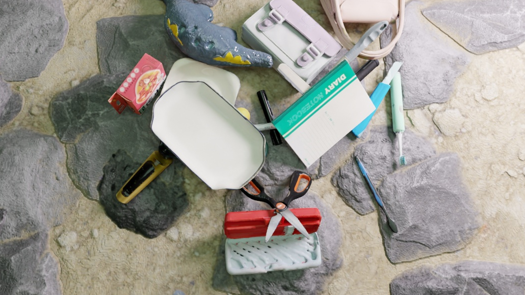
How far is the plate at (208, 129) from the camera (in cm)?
97.6
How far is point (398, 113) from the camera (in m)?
1.05
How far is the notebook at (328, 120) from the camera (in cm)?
100.5
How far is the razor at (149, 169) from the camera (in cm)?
97.4
